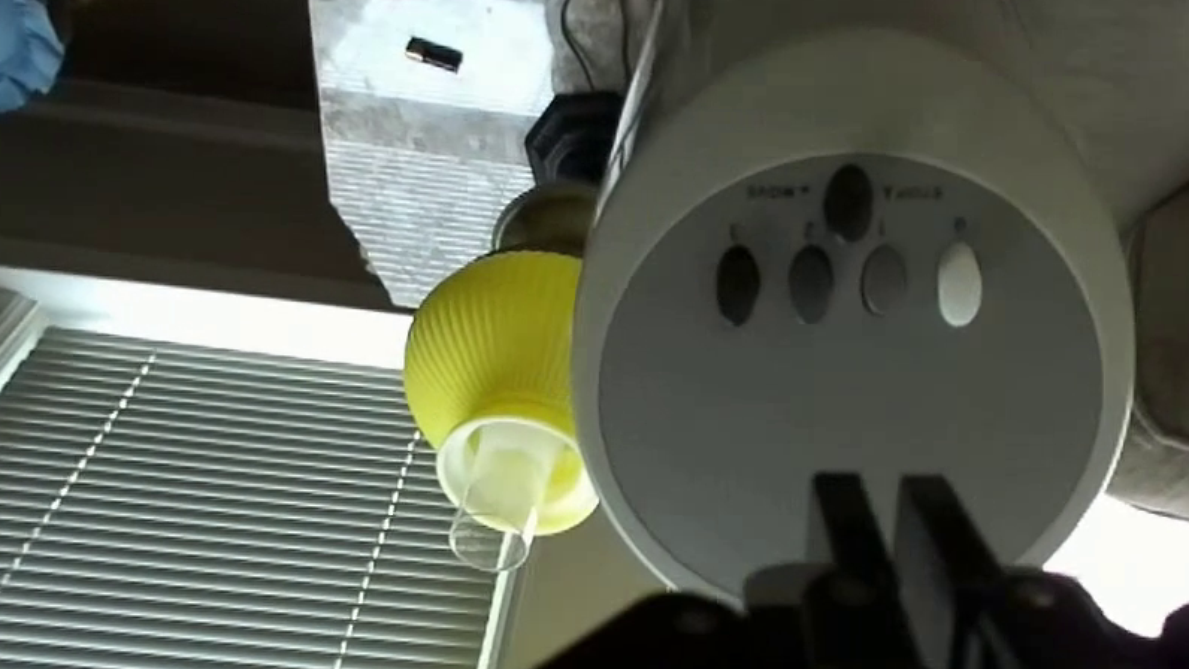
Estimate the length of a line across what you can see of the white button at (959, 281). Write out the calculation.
True span ≈ 2.0 cm
Endpoints: (959, 241), (959, 326)
Span in the image = 326 - 241 = 85 px
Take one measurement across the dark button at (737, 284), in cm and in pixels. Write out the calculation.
True span ≈ 1.9 cm
Endpoints: (737, 245), (737, 324)
Span in the image = 324 - 245 = 79 px
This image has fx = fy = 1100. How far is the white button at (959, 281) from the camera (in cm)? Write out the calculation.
Distance = focal length * true span / span in the image = 1100 * 2.0 / 85 = 25.9 cm
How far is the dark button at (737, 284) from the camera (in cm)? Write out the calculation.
Distance = focal length * true span / span in the image = 1100 * 1.9 / 79 = 26.5 cm
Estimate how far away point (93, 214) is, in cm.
136.0
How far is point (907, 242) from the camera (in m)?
0.263
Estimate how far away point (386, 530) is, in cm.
110.6
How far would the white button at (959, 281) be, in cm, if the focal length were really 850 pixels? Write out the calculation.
Distance = focal length * true span / span in the image = 850 * 2.0 / 85 = 20.0 cm
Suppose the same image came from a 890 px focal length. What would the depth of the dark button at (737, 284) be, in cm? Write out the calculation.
Distance = focal length * true span / span in the image = 890 * 1.9 / 79 = 21.4 cm
